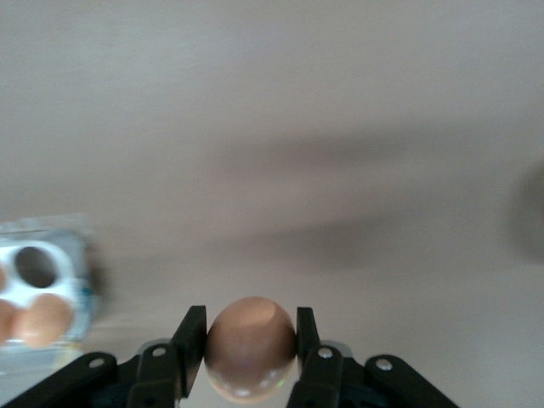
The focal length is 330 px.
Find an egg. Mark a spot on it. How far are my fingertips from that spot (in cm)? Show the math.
Where the fingertips would meet: pixel (252, 325), depth ~ 16.4 cm
Egg: pixel (250, 347), depth ~ 13.1 cm
Ahead = object depth - fingertip depth = 13.1 - 16.4 = -3.3 cm
Right of the fingertips ~ 0.1 cm
Down from the fingertips ~ -0.3 cm
Distance = sqrt(ahead**2 + right**2 + down**2) = sqrt((-3.3)**2 + 0.1**2 + (-0.3)**2) = 3.3 cm
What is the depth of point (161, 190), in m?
0.29
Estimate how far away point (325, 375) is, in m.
0.10
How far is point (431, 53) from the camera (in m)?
0.27
